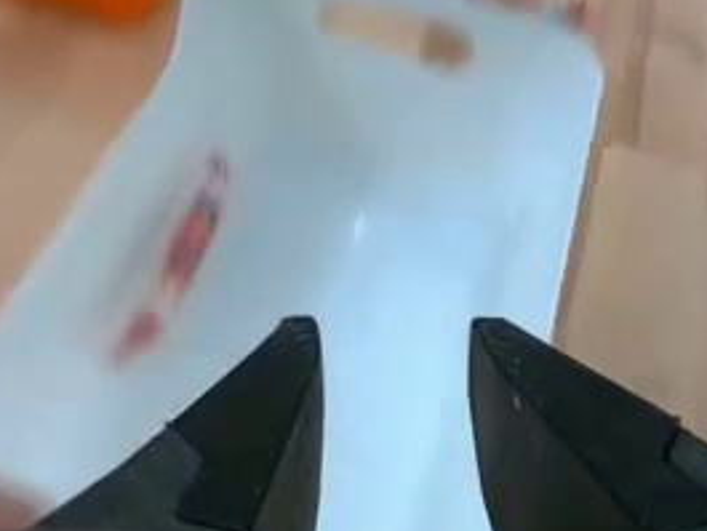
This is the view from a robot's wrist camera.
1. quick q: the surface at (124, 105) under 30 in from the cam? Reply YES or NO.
YES
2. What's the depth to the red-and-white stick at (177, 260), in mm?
292 mm
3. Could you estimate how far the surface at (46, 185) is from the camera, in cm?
32.1 cm
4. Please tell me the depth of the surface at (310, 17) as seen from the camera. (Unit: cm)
30.1 cm
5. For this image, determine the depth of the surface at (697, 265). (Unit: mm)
332 mm
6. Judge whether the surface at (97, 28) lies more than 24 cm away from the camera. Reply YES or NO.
YES
